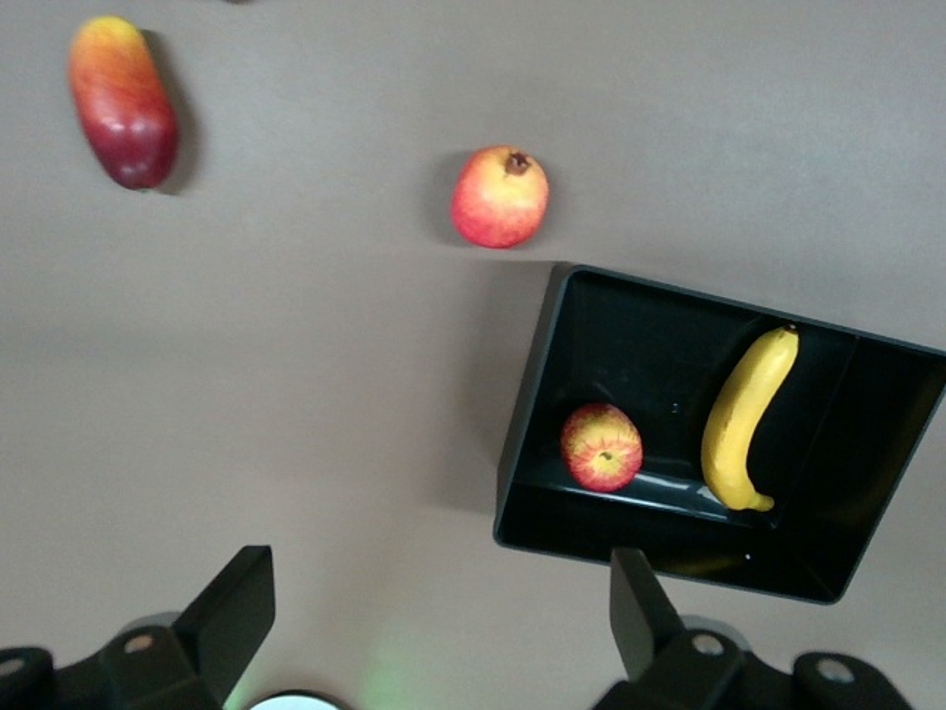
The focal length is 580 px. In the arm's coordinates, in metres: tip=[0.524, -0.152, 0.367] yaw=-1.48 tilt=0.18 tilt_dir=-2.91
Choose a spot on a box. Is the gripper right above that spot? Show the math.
Box: pixel (652, 348)
Where the gripper would land: (455, 322)
Offset right in the picture ≈ 0.184 m
Offset up in the picture ≈ -0.029 m
Picture right, in the arm's axes = (cos(yaw), sin(yaw)) = (cos(-1.48), sin(-1.48)) = (0.091, -0.996)
Picture up, in the arm's axes = (-sin(yaw), cos(yaw)) = (0.996, 0.091)
Move = offset right × picture right + offset up × picture up = 0.184 × (0.091, -0.996) + (-0.029) × (0.996, 0.091) = (-0.012, -0.186) m
Goal = tip + move = (0.524, -0.152) + (-0.012, -0.186) = (0.512, -0.338) m
Distance to move = √((-0.012)² + (-0.186)²) = 0.186 m
Lined up (within 0.02 m)? 0.186 ≥ 0.02, so no
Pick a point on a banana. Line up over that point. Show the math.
Banana: pixel (747, 392)
Where the gripper would land: (455, 322)
Offset right in the picture ≈ 0.261 m
Offset up in the picture ≈ -0.063 m
Picture right, in the arm's axes = (cos(yaw), sin(yaw)) = (cos(-1.48), sin(-1.48)) = (0.091, -0.996)
Picture up, in the arm's axes = (-sin(yaw), cos(yaw)) = (0.996, 0.091)
Move = offset right × picture right + offset up × picture up = 0.261 × (0.091, -0.996) + (-0.063) × (0.996, 0.091) = (-0.039, -0.266) m
Goal = tip + move = (0.524, -0.152) + (-0.039, -0.266) = (0.485, -0.418) m
Distance to move = √((-0.039)² + (-0.266)²) = 0.269 m
Lined up already (within 0.02 m)? 0.269 ≥ 0.02, so no
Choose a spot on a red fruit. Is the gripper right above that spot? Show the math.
Red fruit: pixel (123, 107)
Where the gripper would land: (455, 322)
Offset right in the picture ≈ -0.239 m
Offset up in the picture ≈ 0.178 m
Picture right, in the arm's axes = (cos(yaw), sin(yaw)) = (cos(-1.48), sin(-1.48)) = (0.091, -0.996)
Picture up, in the arm's axes = (-sin(yaw), cos(yaw)) = (0.996, 0.091)
Move = offset right × picture right + offset up × picture up = -0.239 × (0.091, -0.996) + 0.178 × (0.996, 0.091) = (0.156, 0.254) m
Goal = tip + move = (0.524, -0.152) + (0.156, 0.254) = (0.680, 0.102) m
Distance to move = √(0.156² + 0.254²) = 0.298 m
Lined up (within 0.02 m)? 0.298 ≥ 0.02, so no
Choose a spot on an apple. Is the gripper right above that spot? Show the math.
Apple: pixel (500, 193)
Where the gripper would land: (455, 322)
Offset right in the picture ≈ 0.036 m
Offset up in the picture ≈ 0.112 m
Picture right, in the arm's axes = (cos(yaw), sin(yaw)) = (cos(-1.48), sin(-1.48)) = (0.091, -0.996)
Picture up, in the arm's axes = (-sin(yaw), cos(yaw)) = (0.996, 0.091)
Move = offset right × picture right + offset up × picture up = 0.036 × (0.091, -0.996) + 0.112 × (0.996, 0.091) = (0.115, -0.026) m
Goal = tip + move = (0.524, -0.152) + (0.115, -0.026) = (0.639, -0.178) m
Distance to move = √(0.115² + (-0.026)²) = 0.118 m
Lined up (within 0.02 m)? 0.118 ≥ 0.02, so no
